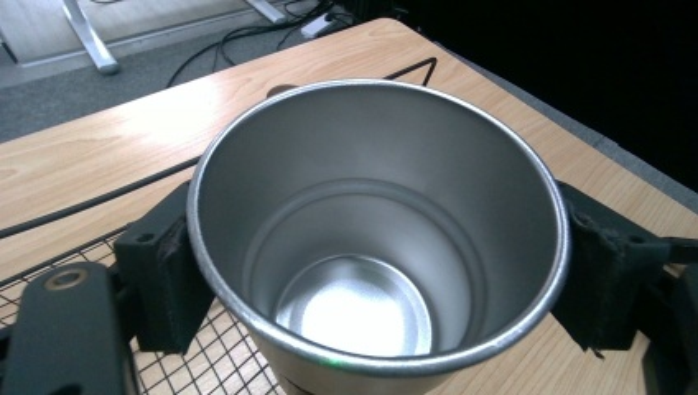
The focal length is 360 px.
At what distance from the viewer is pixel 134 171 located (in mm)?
323

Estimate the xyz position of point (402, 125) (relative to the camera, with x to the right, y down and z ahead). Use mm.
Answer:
(15, -20, 99)

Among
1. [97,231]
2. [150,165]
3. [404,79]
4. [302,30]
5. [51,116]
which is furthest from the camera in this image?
[302,30]

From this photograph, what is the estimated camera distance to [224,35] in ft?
4.992

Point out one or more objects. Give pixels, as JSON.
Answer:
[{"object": "cup", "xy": [379, 239]}]

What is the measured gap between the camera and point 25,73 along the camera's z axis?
1220 mm

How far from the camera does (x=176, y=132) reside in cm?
35.9

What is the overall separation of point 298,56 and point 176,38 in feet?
4.277

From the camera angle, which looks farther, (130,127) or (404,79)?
(404,79)

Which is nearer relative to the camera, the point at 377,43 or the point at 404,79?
the point at 404,79

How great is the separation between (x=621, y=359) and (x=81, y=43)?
1.754 metres

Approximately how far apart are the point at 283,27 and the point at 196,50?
0.400 metres

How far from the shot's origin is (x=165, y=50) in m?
1.407

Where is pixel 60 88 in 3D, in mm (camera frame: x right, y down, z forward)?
(-991, -377, 1214)

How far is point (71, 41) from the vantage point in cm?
134.1

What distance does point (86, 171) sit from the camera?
31.7 cm

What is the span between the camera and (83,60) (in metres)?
1.293

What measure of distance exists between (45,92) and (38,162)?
3.915ft
